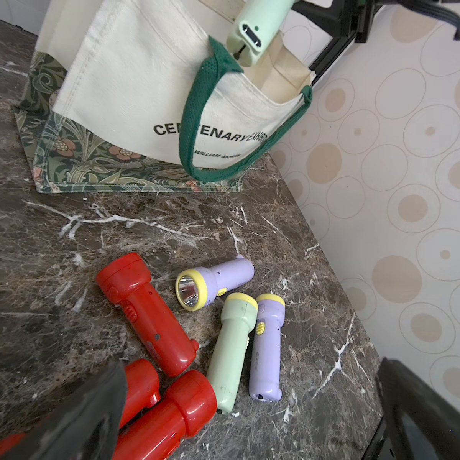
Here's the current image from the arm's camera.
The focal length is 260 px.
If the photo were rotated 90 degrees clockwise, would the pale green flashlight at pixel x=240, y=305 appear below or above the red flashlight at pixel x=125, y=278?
Below.

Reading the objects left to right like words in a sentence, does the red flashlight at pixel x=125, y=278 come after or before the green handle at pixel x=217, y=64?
Before.

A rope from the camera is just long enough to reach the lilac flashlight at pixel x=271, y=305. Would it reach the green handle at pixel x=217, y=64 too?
Yes.

